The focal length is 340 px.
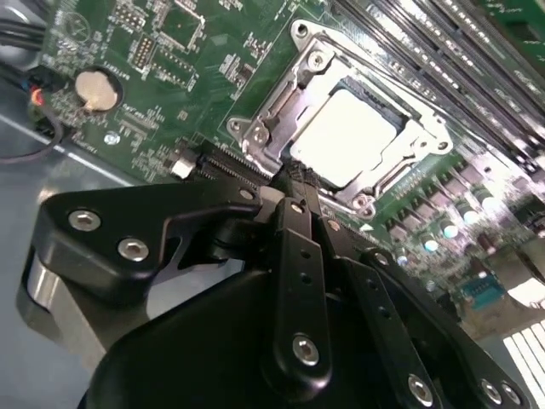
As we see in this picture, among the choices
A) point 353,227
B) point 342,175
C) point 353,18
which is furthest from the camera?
point 353,227

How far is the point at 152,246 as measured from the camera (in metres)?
0.07

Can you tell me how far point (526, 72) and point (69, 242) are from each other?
7.48 inches

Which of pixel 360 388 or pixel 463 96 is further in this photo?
pixel 463 96

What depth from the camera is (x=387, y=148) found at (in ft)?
0.57

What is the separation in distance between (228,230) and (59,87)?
0.12 metres

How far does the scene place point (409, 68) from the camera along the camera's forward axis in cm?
15.4

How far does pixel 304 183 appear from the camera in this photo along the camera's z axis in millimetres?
146

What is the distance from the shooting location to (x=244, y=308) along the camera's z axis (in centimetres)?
7.5

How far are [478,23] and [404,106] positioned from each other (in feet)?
0.14

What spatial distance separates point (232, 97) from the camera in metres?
0.17

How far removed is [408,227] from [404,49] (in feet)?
0.34

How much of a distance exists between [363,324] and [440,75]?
0.13 m

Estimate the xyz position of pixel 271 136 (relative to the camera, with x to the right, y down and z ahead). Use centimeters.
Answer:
(0.0, -3.4, 17.3)

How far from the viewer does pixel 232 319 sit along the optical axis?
71mm

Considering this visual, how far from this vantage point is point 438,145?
17.8cm

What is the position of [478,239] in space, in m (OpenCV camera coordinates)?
(0.131, 0.023, 0.211)

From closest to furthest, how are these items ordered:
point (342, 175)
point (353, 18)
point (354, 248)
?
point (354, 248)
point (353, 18)
point (342, 175)

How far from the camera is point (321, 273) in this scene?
0.288 feet

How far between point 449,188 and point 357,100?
3.00 inches

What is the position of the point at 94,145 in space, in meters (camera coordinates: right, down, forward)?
(-0.099, -0.032, 0.188)

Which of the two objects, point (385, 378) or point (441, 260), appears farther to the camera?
point (441, 260)

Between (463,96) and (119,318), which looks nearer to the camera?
(119,318)
